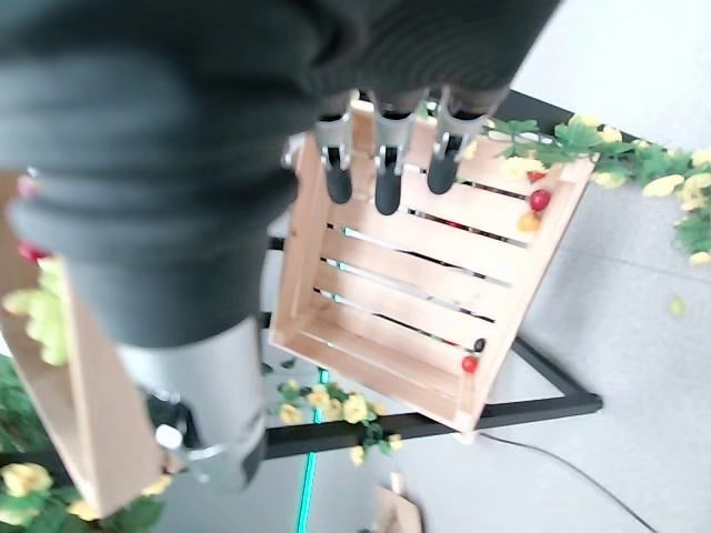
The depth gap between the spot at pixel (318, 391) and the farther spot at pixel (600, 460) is 204mm.
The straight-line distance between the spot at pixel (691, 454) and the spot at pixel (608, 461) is 153mm.
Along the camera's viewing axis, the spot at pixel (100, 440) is 320mm out.
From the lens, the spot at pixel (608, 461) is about 735mm away.
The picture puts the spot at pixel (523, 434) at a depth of 917mm.
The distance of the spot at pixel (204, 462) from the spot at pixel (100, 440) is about 314mm.
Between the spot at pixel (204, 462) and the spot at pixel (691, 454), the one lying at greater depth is the spot at pixel (691, 454).
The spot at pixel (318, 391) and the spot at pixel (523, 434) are 675mm apart.
